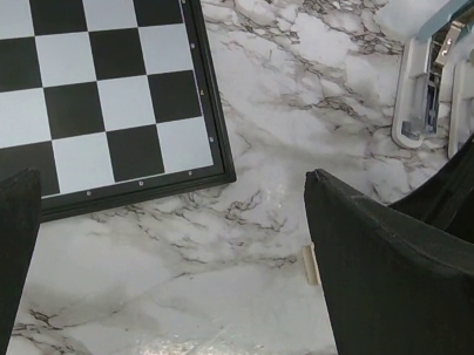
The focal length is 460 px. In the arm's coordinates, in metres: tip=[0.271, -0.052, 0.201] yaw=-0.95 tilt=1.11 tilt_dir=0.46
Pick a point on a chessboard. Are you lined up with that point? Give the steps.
Chessboard: at (8, 19)
Where the gripper would land if lowered vertically: (104, 199)
Offset right in the image ~ -0.069 m
Offset up in the image ~ 0.117 m
Image right, in the arm's axes = (cos(yaw), sin(yaw)) = (cos(-0.95), sin(-0.95)) = (0.582, -0.813)
Image up, in the arm's axes = (-sin(yaw), cos(yaw)) = (0.813, 0.582)
Move = offset right * image right + offset up * image up = -0.069 * (0.582, -0.813) + 0.117 * (0.813, 0.582) = (0.055, 0.124) m
New position = tip + move = (0.271, -0.052) + (0.055, 0.124) = (0.326, 0.072) m
Length of the move = sqrt(0.055**2 + 0.124**2) = 0.136 m
Lined up (within 0.02 m)? 0.136 >= 0.02, so no
